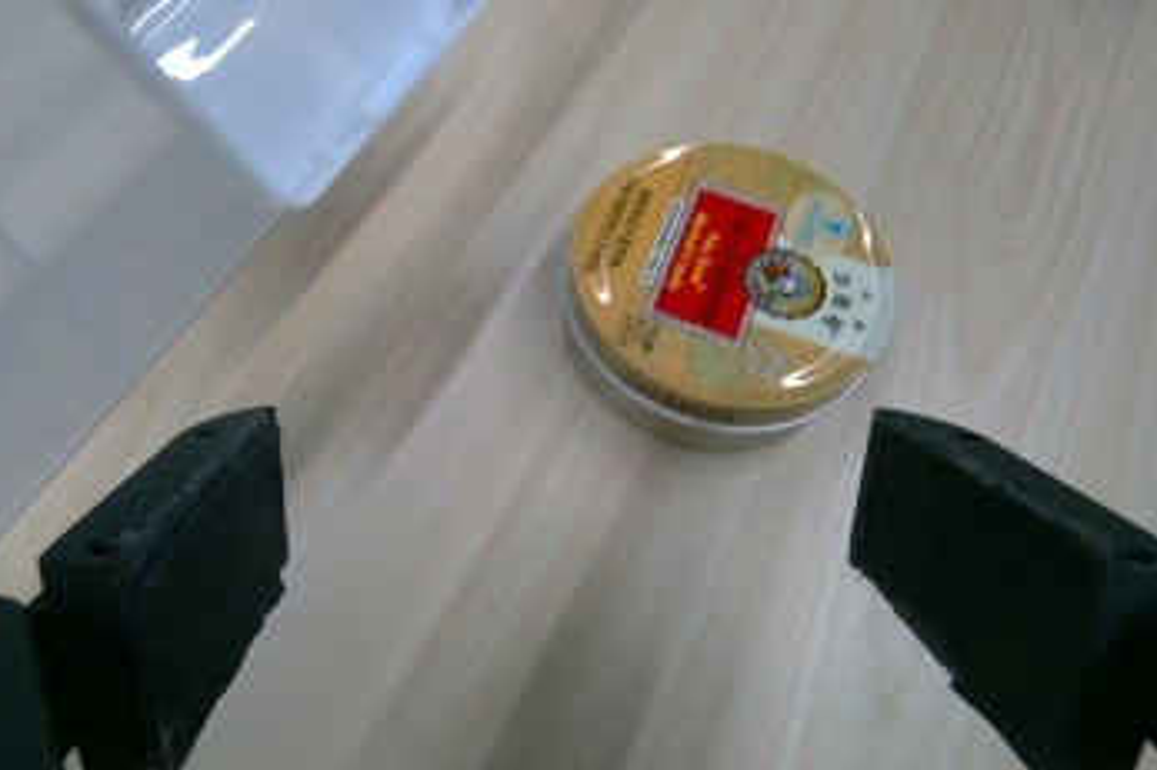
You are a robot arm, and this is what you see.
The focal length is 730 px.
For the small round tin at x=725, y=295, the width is 6.8 cm.
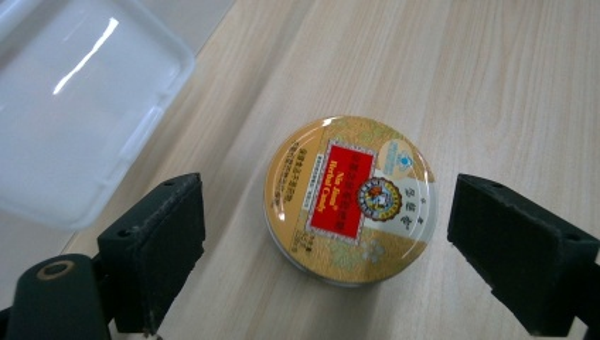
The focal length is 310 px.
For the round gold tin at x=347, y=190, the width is 6.7 cm.
